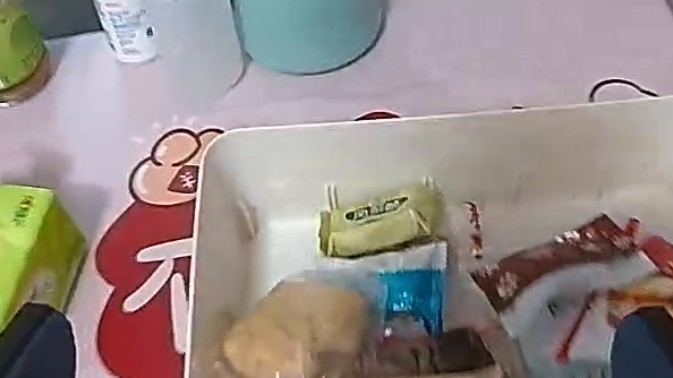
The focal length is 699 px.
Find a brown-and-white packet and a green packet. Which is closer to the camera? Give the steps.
Brown-and-white packet: pixel (566, 260), depth ≈ 32.3 cm
Green packet: pixel (380, 214), depth ≈ 39.9 cm
Comparison: 32.3 < 39.9
Closer: brown-and-white packet
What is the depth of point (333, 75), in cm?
53.5
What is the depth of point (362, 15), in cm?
51.8
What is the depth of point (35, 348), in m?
0.097
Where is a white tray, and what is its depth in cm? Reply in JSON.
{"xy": [486, 126], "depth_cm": 38.9}
